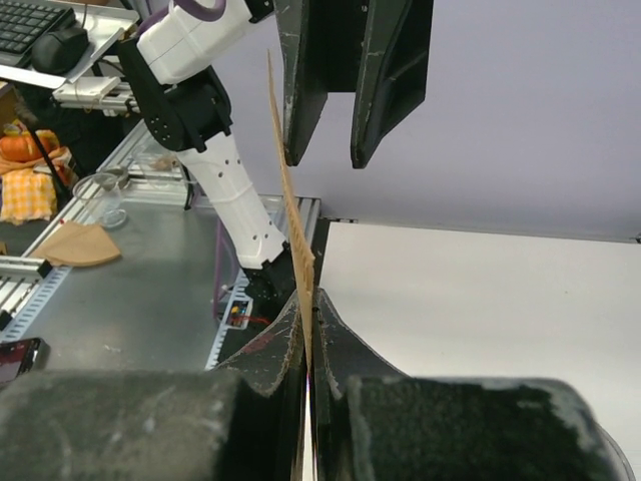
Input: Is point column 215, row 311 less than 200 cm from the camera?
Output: Yes
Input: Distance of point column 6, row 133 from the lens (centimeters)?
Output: 217.0 cm
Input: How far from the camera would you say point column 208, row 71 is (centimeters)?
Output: 43.9 cm
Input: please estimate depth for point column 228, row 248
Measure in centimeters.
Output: 80.5 cm
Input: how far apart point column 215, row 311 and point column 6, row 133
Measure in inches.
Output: 89.4 in
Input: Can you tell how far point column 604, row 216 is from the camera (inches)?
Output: 33.1 in
